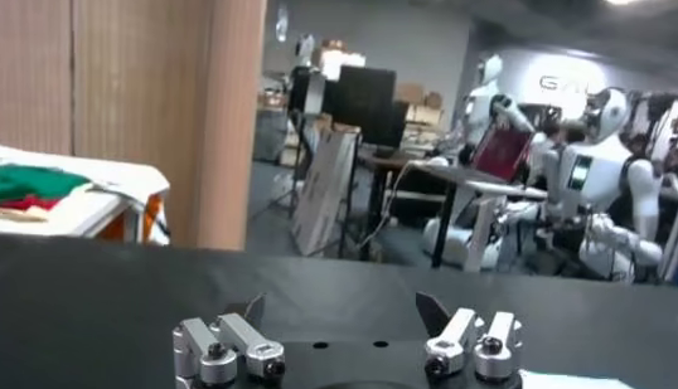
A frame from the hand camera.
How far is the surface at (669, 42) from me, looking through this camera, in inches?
233.6 in
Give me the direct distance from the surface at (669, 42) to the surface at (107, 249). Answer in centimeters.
761.8 cm
